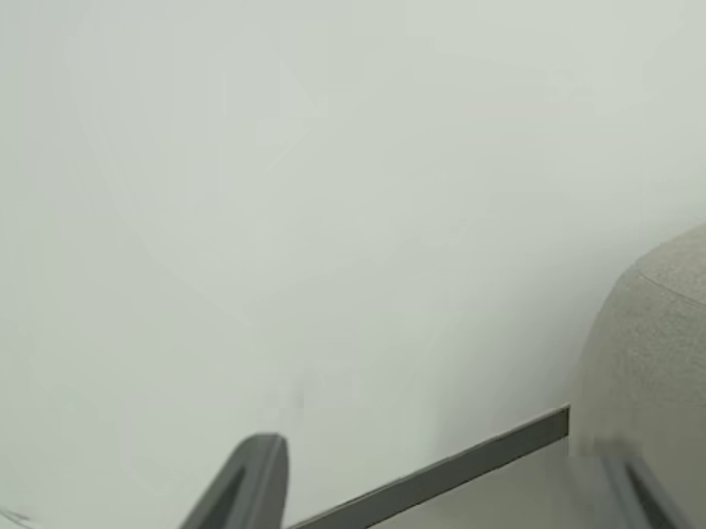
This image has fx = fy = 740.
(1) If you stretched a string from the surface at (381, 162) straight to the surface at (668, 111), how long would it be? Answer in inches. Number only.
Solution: 14.3
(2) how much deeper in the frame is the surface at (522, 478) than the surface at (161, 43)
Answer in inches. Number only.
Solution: 11.3
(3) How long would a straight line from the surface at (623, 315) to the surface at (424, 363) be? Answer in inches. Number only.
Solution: 10.1
